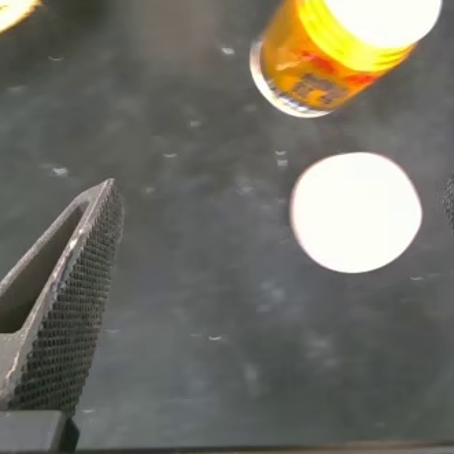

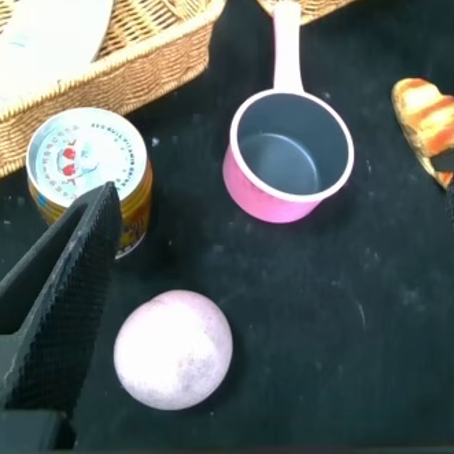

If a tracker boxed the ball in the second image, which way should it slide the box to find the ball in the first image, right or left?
right
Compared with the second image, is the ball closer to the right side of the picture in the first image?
yes
